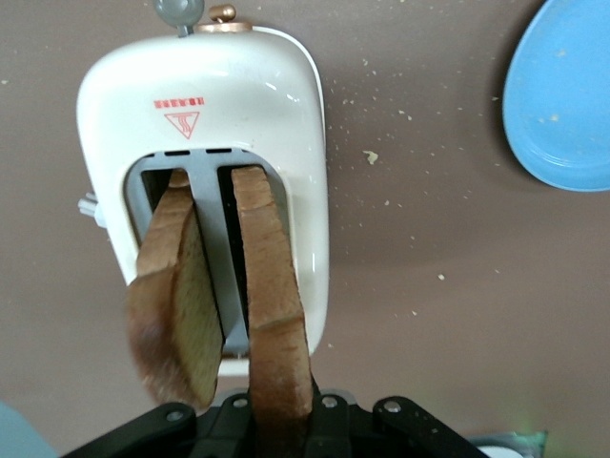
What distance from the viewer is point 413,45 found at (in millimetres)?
307

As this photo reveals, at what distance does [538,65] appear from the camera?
30.8 centimetres

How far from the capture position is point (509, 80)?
1.001 feet

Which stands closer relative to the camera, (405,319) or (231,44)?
(231,44)

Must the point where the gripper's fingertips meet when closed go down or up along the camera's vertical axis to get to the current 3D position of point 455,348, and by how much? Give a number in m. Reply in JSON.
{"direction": "down", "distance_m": 0.088}

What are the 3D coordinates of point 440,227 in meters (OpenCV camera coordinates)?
(0.141, -0.006, 0.391)

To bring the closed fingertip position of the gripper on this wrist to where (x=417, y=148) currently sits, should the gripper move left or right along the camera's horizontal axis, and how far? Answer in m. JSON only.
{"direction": "right", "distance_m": 0.115}

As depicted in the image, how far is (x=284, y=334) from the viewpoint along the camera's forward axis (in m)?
0.11

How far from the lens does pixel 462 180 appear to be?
0.37 metres

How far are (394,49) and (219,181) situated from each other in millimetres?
205

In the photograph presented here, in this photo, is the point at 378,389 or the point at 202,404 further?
the point at 378,389

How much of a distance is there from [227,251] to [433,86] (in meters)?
0.23

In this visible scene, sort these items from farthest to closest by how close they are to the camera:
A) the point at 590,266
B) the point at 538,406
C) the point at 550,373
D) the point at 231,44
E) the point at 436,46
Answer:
the point at 538,406
the point at 550,373
the point at 590,266
the point at 436,46
the point at 231,44

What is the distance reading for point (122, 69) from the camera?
0.561 feet

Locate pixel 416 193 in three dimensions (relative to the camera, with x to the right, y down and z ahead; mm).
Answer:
(109, -40, 372)

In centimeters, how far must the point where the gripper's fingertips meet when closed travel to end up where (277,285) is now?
5.7

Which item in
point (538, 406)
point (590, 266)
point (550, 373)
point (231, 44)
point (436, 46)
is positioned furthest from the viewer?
point (538, 406)

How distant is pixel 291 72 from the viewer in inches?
7.10

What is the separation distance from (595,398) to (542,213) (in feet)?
1.11

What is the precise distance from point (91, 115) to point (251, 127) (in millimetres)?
78

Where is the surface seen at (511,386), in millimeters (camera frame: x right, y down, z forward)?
(285, 215, 513)

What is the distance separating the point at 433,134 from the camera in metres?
0.34

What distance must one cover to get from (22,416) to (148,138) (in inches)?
23.20

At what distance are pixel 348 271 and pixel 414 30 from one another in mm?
244

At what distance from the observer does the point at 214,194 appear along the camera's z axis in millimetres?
203

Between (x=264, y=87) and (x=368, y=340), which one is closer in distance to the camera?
(x=264, y=87)

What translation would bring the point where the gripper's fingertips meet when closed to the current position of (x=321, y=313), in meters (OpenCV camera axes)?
(0.019, -0.010, 0.078)
